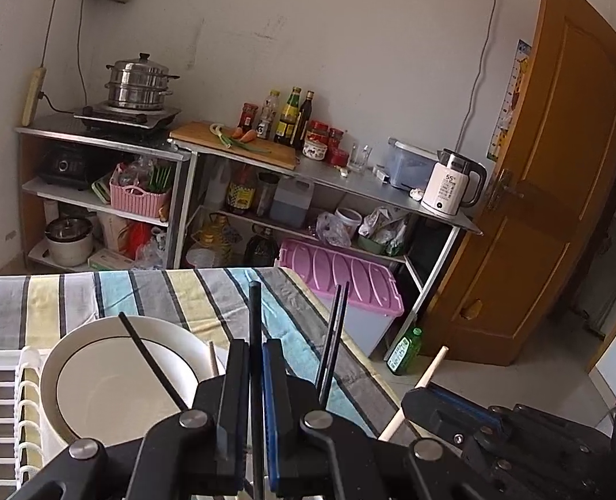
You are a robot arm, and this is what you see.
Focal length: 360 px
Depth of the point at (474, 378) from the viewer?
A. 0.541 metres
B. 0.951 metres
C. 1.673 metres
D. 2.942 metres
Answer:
C
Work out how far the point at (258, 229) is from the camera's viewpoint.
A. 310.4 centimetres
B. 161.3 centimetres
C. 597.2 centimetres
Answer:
B
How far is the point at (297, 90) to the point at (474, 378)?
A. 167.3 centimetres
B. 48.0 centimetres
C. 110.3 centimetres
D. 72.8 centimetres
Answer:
A
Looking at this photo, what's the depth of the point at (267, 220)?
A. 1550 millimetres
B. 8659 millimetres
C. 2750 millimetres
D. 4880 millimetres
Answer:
A
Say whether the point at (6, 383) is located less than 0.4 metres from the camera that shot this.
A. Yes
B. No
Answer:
A
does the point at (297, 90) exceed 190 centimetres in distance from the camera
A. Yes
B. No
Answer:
B
